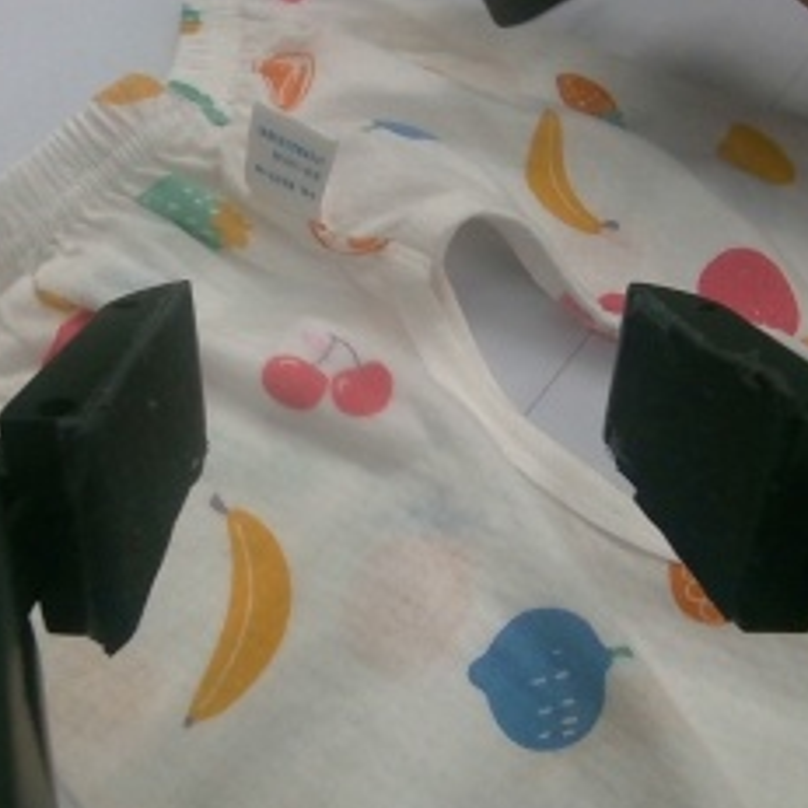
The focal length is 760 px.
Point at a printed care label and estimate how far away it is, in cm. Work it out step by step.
Location: (288, 152)
Edge pixels: (276, 203), (297, 119)
Span in the image = sqrt((297 - 276)^2 + (203 - 119)^2) = 87 px
Actual span ≈ 2.3 cm
Distance from the camera = focal length * actual span / span in the image = 760 * 2.3 / 87 = 20.1 cm
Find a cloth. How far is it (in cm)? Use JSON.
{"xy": [431, 652], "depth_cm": 16.4}
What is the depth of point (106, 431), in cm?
8.2
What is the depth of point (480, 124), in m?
0.254
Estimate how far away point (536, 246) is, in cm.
20.7
